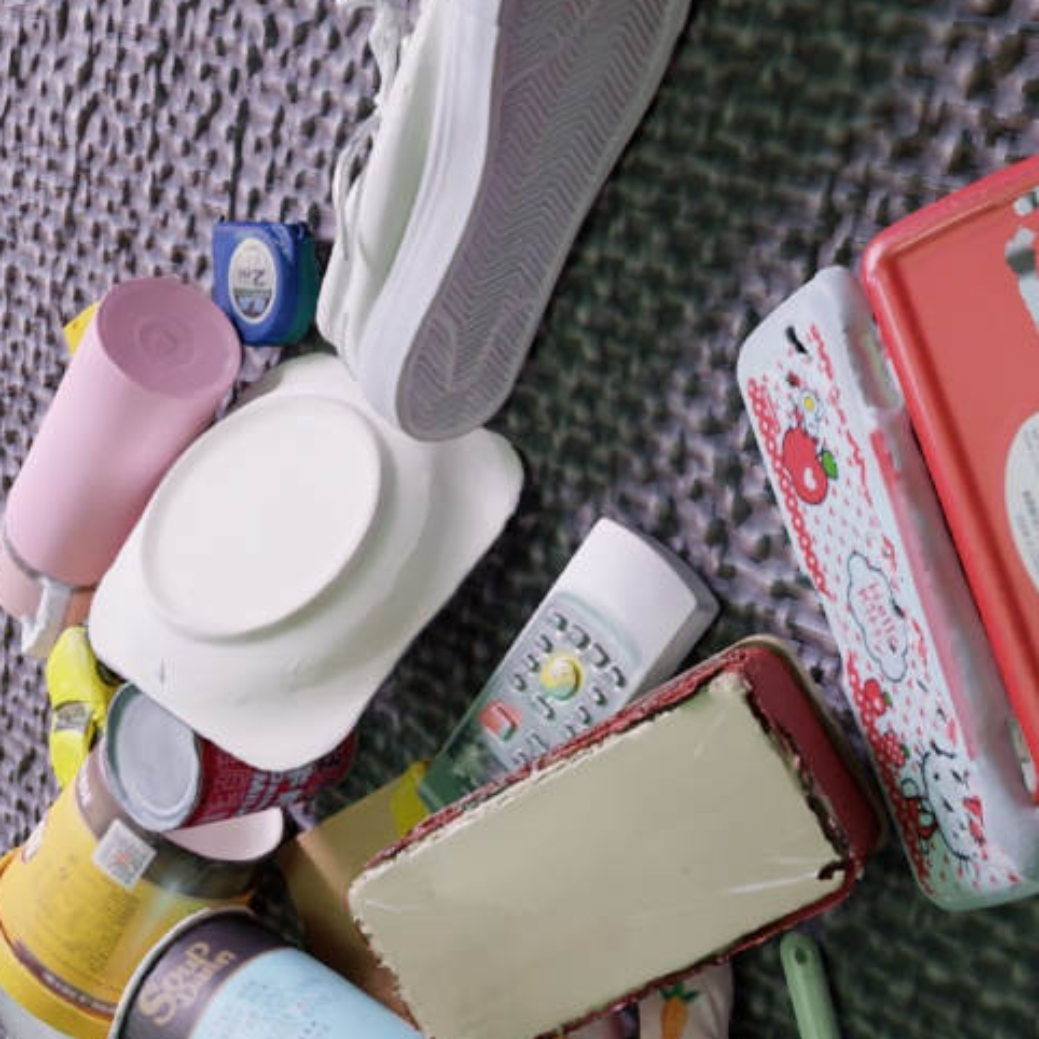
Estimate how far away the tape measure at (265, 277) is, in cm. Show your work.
Endpoints: (265, 221), (265, 347)
Physical span ≈ 5.3 cm
Apparent span = 347 − 221 = 126 px
Focal length ≈ 1980 px
Distance from the camera = focal length × physical span / apparent span = 1980 × 5.3 / 126 = 83.3 cm
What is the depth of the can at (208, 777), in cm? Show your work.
Endpoints: (106, 719), (344, 774)
Physical span ≈ 10.5 cm
Apparent span = √((344 − 106)² + (774 − 719)²) = 244 px
Distance from the camera = focal length × physical span / apparent span = 1980 × 10.5 / 244 = 85.2 cm
